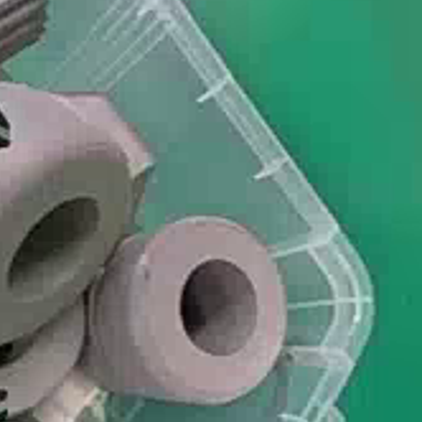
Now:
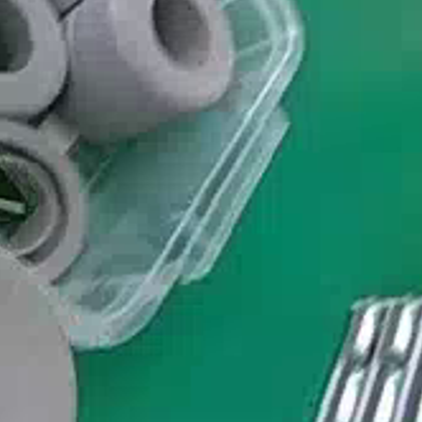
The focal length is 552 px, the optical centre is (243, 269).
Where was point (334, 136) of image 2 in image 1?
[417, 329]
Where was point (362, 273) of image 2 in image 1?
out of view
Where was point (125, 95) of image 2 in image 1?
[144, 384]
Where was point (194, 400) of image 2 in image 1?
out of view
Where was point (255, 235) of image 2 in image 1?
out of view
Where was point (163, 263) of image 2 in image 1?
out of view
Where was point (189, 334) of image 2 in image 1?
out of view
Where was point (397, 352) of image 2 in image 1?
out of view
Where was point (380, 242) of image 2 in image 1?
out of view
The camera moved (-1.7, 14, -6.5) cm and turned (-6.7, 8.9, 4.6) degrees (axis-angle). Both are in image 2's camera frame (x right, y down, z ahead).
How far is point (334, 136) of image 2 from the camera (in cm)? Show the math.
Match in image 1: (417, 329)
Lens distortion: small
Without the rotation = (417, 329) rotated by (6.7, -8.9, -4.6) degrees = (327, 253)
Shift in y = 253 - 136 = 117 px
Pixels from centre = 253 - 269 = -16 px
Depth = (focal length * move down - pixels from centre * move ahead) / shift = (552 * 14 - (-16) * (-6.5)) / 117 = (7728 - 104) / 117 = 7624 / 117 = 65.2 cm
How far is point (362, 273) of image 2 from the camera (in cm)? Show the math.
Match in image 1: out of view, so can't triangulate
Depth by eye ≈ 65.0 cm
